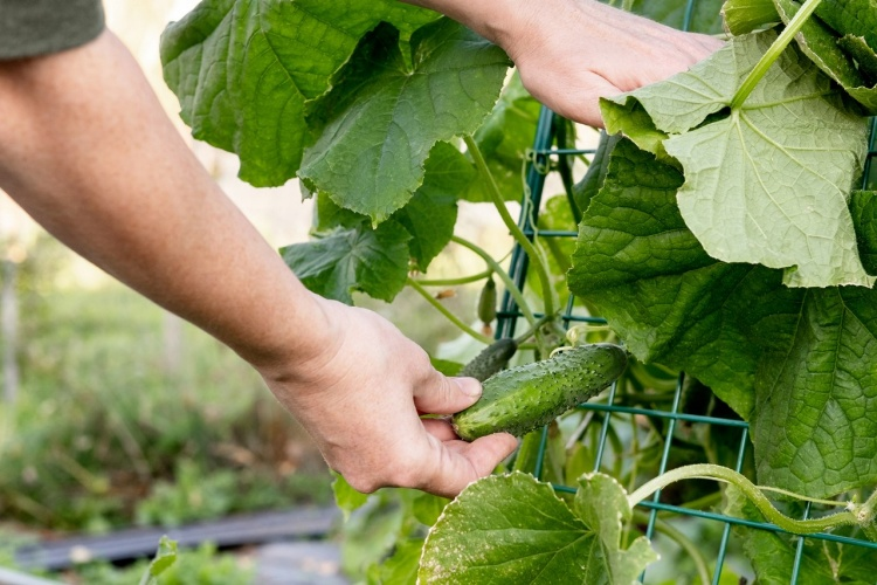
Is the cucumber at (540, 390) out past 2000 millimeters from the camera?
no

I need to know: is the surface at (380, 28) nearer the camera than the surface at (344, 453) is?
no

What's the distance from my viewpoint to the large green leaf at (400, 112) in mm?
797 millimeters

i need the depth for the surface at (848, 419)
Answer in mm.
747 millimeters

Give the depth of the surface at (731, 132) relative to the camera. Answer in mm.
700 millimeters

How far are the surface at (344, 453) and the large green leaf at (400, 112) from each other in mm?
187 millimeters

